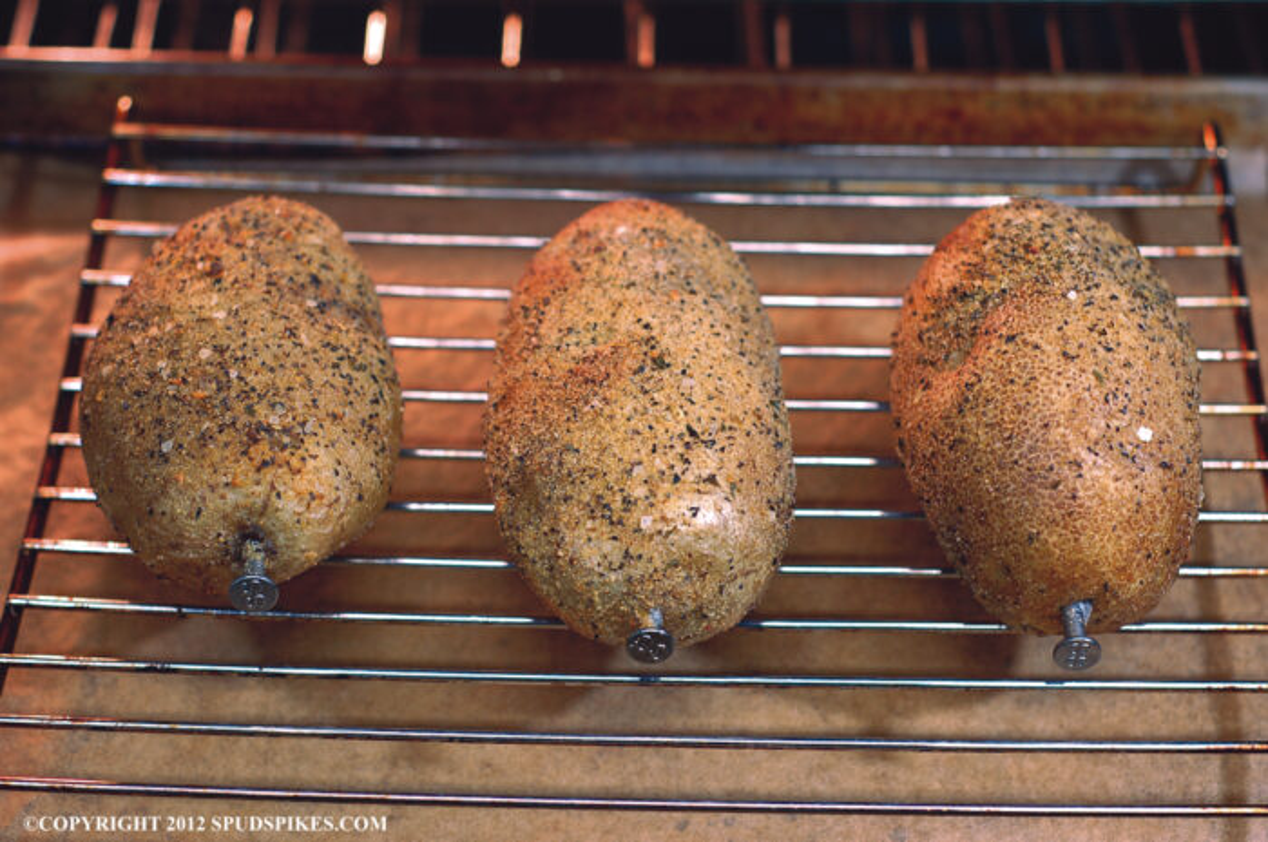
Query: How much length does the shiny metal bar @ <787, 352> have?
[A] 0.192 m [B] 0.290 m
Result: [B]
